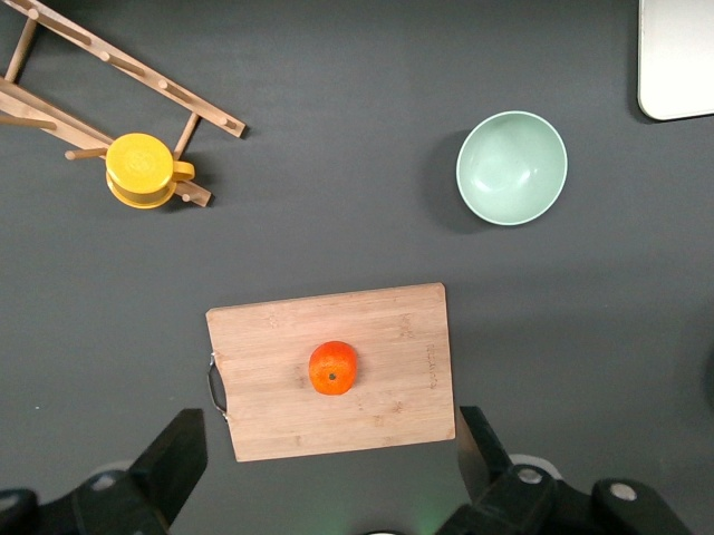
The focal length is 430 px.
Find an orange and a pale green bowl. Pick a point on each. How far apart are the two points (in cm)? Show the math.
Orange: pixel (333, 361), depth ≈ 55.5 cm
Pale green bowl: pixel (511, 164), depth ≈ 55.9 cm
Offset in the image plane ≈ 34.4 cm
Depth offset = 55.9 - 55.5 = 0.4 cm
Total distance = √(offset in the image plane² + depth offset²) = √(34.4² + 0.4²) = 34.4 cm
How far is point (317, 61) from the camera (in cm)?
54.1
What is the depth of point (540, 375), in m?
0.633
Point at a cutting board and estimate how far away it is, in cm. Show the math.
Pixel: (397, 404)
Edge pixels: (224, 385), (449, 360)
Span in pixels = √((449 - 224)² + (385 - 360)²) = 226 px
Real span ≈ 32.3 cm
Distance from the camera = focal length × real span / span in pixels = 430 × 32.3 / 226 = 61.5 cm
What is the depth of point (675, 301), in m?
0.612
